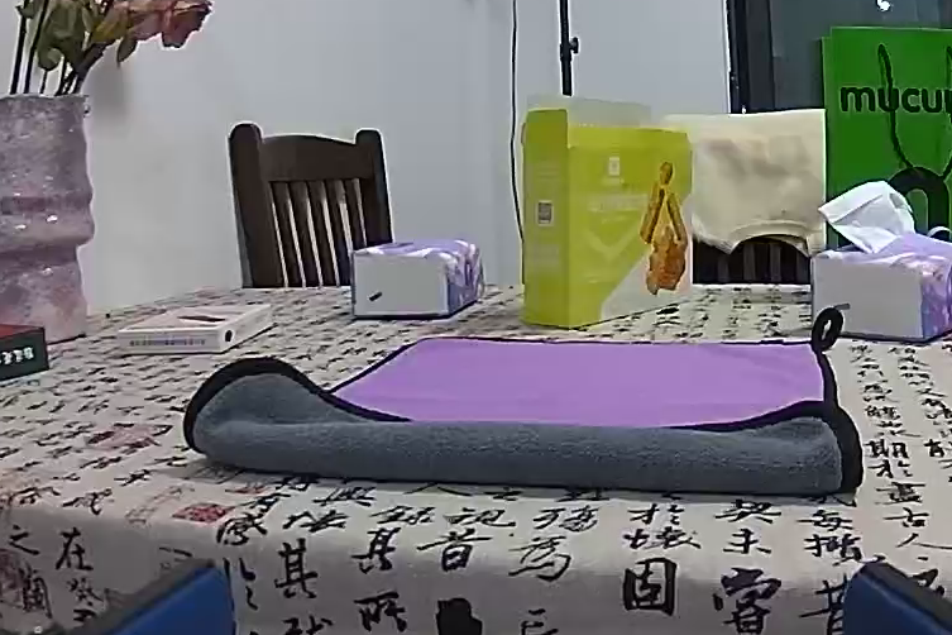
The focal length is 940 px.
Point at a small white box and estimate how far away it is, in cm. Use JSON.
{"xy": [211, 328], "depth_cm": 74.0}
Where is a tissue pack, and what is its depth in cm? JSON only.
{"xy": [914, 287], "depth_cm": 65.8}
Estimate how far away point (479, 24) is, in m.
2.27
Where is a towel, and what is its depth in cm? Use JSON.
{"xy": [760, 168], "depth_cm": 175.9}
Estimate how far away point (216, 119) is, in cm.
129.4
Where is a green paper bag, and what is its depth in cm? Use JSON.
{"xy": [914, 99], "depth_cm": 84.7}
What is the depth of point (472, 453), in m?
0.39
